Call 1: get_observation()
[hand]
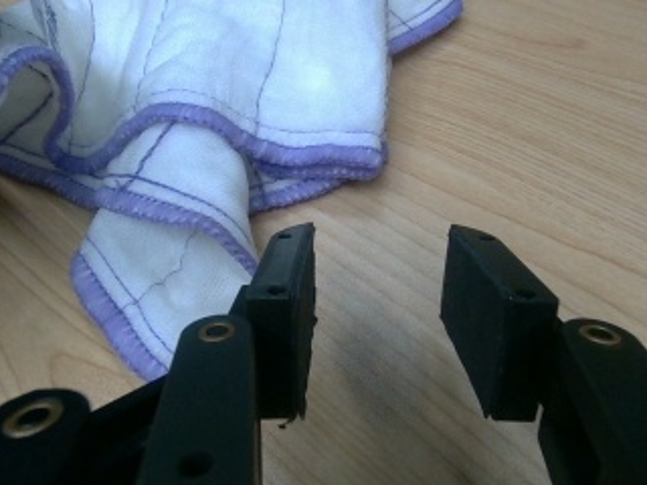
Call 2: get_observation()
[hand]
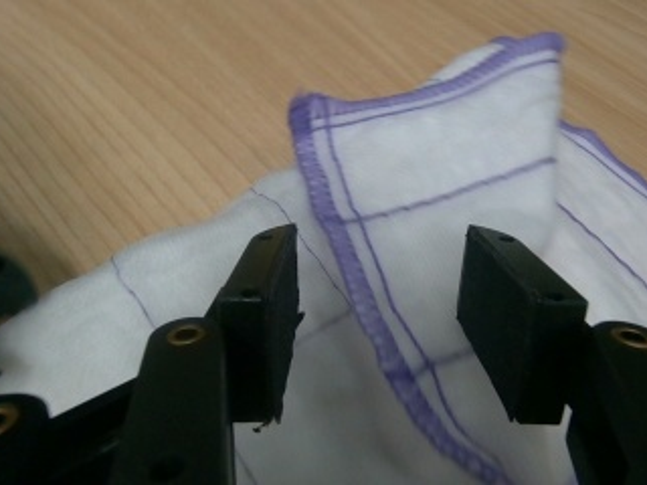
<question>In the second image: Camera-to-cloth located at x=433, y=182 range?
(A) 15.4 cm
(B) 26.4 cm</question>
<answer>(A) 15.4 cm</answer>
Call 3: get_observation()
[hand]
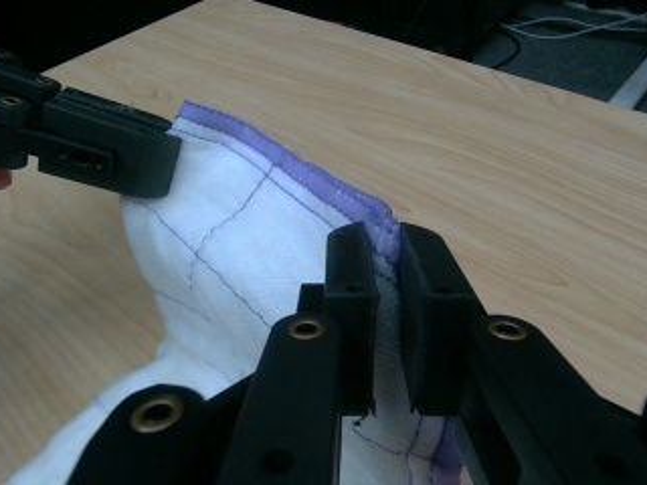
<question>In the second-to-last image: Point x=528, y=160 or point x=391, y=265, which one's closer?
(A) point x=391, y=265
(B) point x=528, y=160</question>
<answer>(A) point x=391, y=265</answer>
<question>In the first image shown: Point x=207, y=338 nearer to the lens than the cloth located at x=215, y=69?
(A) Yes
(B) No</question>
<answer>(A) Yes</answer>
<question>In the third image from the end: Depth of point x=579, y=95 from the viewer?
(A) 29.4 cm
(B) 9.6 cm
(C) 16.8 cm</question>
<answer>(C) 16.8 cm</answer>
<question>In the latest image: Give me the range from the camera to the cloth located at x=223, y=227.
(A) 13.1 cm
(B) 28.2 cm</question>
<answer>(A) 13.1 cm</answer>
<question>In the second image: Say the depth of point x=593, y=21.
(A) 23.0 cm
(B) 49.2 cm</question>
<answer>(A) 23.0 cm</answer>
